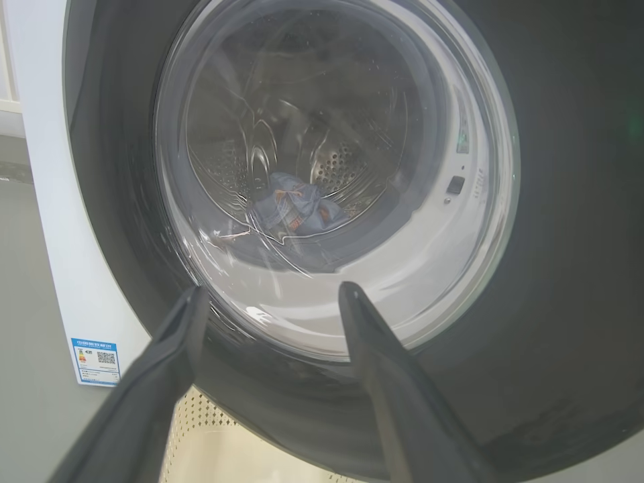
Pixel (82, 358) or pixel (15, 255), farther from camera?
Answer:
Pixel (15, 255)
I want to know how far pixel (362, 259) is from the camera.
Answer:
17.7 in
how about pixel (121, 208), is it farther than 30 in from the camera
Answer:
No
Camera-to-pixel (316, 250) range?
Answer:
17.7 in
Looking at this photo, would you say pixel (112, 38) is nearer to the camera than pixel (43, 456)?
Answer:
Yes
How far do you reckon pixel (316, 250) is from pixel (15, 255)?
Answer:
30.6 in
